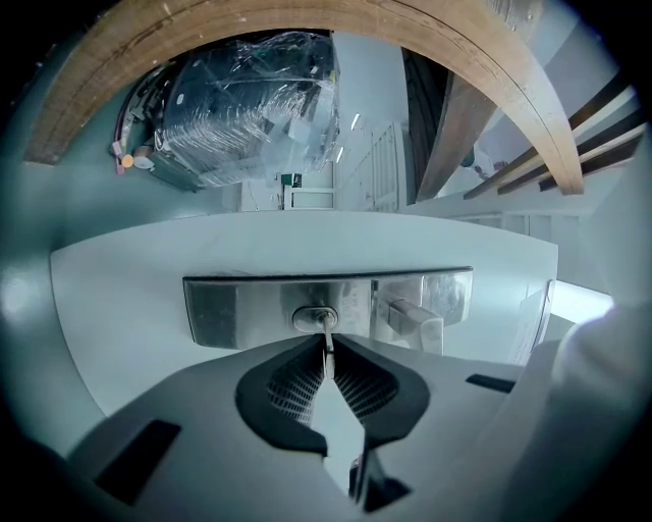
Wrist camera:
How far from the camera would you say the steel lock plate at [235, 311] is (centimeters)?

Close to 12.0 cm.

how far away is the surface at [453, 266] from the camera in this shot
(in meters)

Maybe 0.155 m.

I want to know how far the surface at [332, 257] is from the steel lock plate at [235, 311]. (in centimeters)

Straight line: 9.8 cm.

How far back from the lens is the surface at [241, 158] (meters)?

The depth is 0.647 m.

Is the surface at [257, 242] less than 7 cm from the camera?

nope

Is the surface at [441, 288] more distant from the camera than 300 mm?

nope

